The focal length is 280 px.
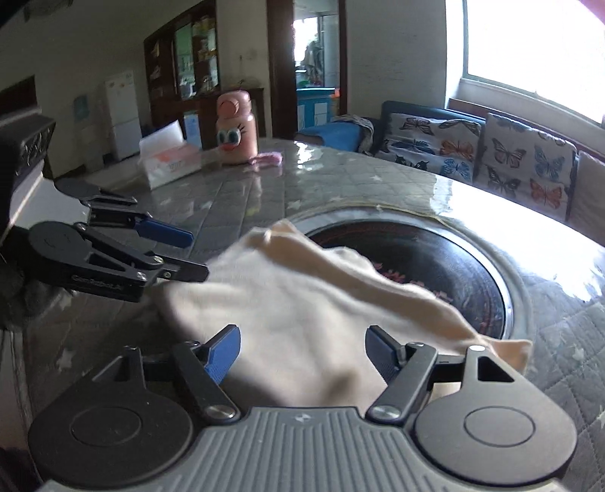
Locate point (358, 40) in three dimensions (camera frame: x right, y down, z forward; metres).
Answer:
(0.427, -1.670, 1.595)

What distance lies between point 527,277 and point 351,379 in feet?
0.830

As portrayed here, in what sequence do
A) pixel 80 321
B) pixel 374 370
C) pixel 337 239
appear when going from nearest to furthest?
pixel 374 370 < pixel 80 321 < pixel 337 239

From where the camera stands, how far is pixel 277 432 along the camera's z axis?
4.8 cm

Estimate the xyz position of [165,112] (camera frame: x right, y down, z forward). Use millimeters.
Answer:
(-2149, -2356, 3585)

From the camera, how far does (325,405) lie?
0.440ft

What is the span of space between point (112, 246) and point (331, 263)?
0.173 metres

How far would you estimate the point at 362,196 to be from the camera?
1.322 ft

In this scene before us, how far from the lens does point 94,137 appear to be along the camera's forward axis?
328.8 cm

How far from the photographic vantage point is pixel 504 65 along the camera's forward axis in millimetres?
1469

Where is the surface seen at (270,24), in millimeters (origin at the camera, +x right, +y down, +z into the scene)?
(-295, -2239, 1932)

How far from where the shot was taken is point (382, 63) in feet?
5.250

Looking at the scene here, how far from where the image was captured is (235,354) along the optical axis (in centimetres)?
12.0

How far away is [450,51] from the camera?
4.313 ft

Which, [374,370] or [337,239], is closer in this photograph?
[374,370]

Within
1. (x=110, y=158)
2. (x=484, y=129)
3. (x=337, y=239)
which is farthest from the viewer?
(x=110, y=158)

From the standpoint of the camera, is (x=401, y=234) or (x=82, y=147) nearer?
(x=401, y=234)

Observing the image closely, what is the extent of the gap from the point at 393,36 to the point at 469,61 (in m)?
0.884

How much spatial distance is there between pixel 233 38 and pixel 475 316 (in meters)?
3.326

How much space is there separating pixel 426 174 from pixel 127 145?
15.071 ft

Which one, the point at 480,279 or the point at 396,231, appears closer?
the point at 480,279

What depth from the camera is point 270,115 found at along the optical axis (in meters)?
2.535

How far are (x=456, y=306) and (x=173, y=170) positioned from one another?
517 mm
